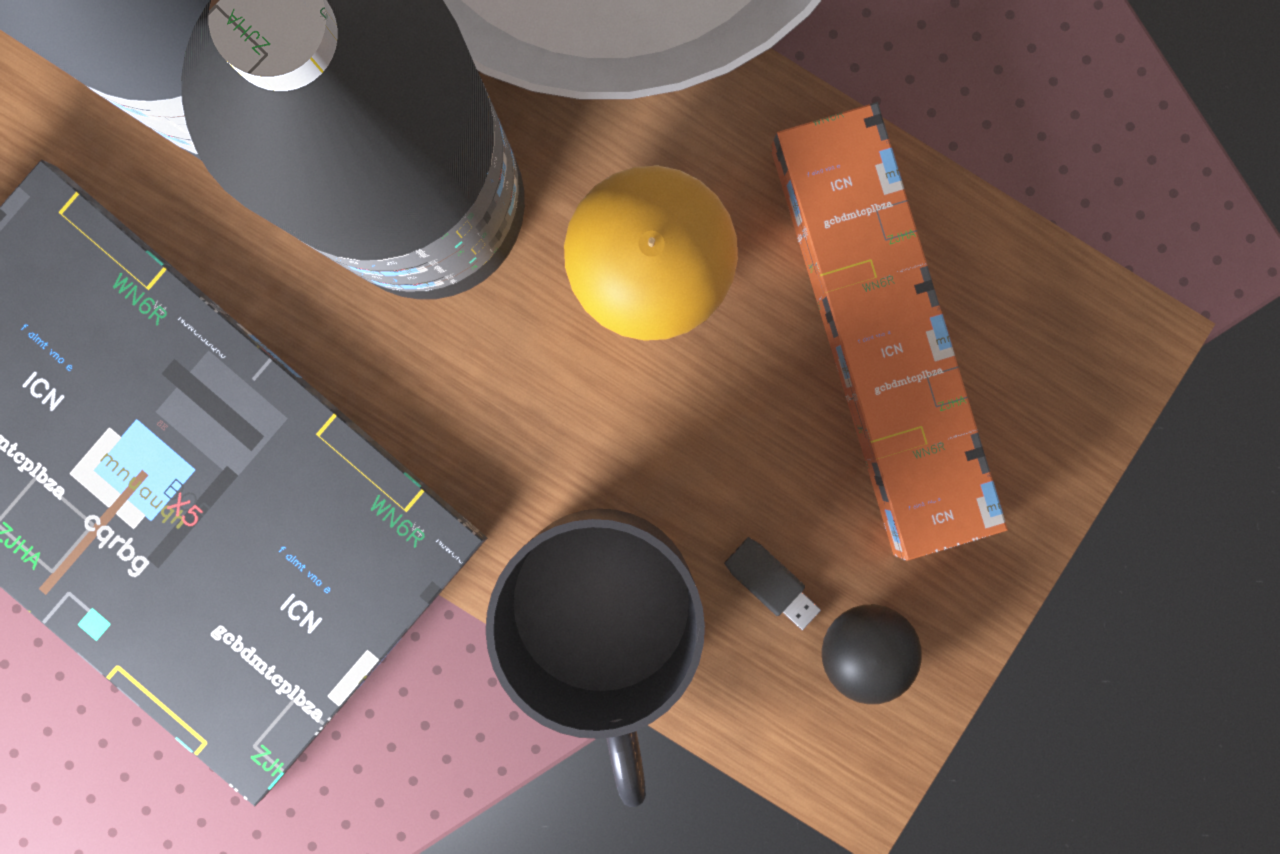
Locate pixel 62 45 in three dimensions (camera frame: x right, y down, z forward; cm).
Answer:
(-17.5, -11.5, 49.4)

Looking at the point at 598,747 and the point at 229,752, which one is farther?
the point at 598,747

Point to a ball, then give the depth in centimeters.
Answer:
(871, 654), 68.2 centimeters

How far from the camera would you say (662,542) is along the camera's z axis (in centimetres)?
62.0

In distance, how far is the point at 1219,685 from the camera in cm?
135.6

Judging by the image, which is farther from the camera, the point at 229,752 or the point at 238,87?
the point at 229,752

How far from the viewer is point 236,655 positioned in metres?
0.70

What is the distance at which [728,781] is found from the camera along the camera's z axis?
1.35 meters

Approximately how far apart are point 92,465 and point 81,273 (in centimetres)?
8.3

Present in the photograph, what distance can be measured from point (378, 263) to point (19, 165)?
0.790ft

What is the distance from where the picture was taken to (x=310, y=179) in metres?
0.47

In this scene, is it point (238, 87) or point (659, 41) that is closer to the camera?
point (238, 87)

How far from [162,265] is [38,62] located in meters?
0.11

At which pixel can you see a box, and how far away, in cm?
(194,497), 70.5 cm

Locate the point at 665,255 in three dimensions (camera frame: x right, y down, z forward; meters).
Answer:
(0.010, -0.069, 0.659)

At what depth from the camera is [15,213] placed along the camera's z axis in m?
0.71

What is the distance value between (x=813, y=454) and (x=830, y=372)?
0.122 feet

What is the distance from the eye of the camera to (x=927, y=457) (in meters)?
0.69

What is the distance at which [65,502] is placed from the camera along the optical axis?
0.70m
